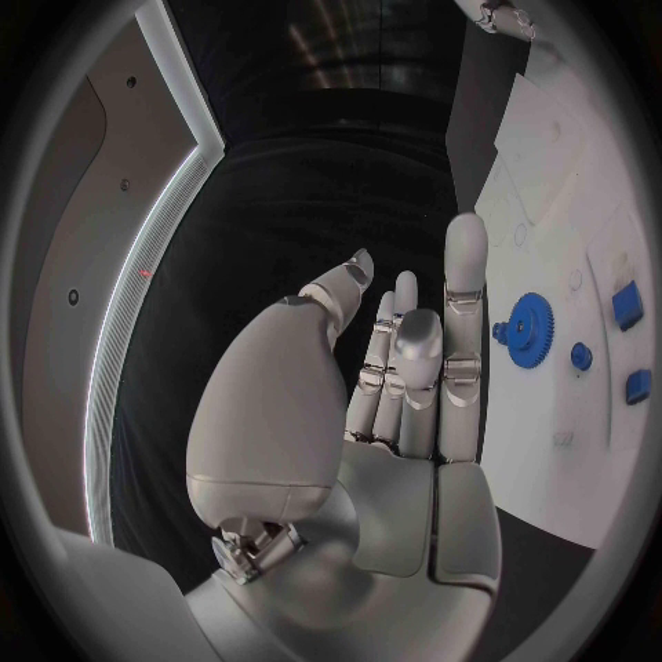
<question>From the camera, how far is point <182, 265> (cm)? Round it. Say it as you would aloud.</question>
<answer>ninety-four centimetres</answer>
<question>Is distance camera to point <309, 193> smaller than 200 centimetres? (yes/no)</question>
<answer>yes</answer>
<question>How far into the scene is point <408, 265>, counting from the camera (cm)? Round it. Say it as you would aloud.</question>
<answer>sixty-seven centimetres</answer>
